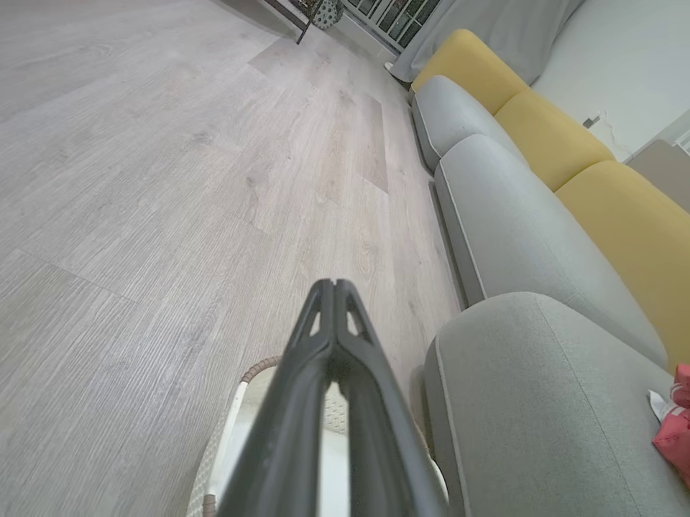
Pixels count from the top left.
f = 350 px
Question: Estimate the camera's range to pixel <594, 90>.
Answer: 234.1 centimetres

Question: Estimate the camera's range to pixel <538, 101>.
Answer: 236.2 centimetres

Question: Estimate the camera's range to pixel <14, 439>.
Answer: 37.4 centimetres

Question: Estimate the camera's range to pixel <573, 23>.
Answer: 290.7 centimetres

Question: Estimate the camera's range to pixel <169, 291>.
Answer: 59.9 centimetres

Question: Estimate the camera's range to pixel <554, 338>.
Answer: 57.5 centimetres

